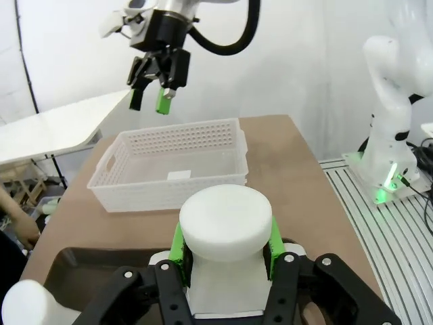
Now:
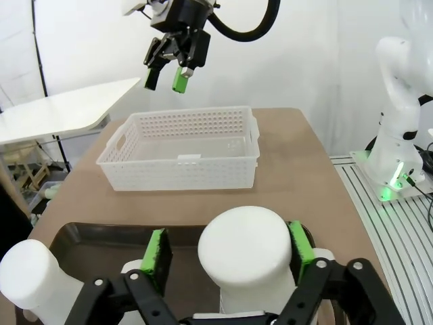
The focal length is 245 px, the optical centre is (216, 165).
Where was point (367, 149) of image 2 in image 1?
[359, 150]
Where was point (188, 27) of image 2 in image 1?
[168, 46]
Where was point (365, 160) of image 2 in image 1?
[358, 162]
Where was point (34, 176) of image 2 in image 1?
[30, 192]
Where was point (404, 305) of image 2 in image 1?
[402, 307]
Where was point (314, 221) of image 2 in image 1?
[306, 234]
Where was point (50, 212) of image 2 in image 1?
[46, 236]
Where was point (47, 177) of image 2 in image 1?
[44, 191]
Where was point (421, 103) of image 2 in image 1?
[412, 102]
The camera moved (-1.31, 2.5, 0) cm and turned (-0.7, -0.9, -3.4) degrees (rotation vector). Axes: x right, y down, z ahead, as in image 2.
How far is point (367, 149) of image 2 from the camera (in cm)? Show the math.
Match in image 1: (359, 150)
Lens distortion: too large to triangulate
Estimated depth ≈ 74.9 cm
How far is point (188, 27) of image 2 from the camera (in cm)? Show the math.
Match in image 1: (168, 46)
Lens distortion: too large to triangulate
Estimated depth ≈ 34.6 cm
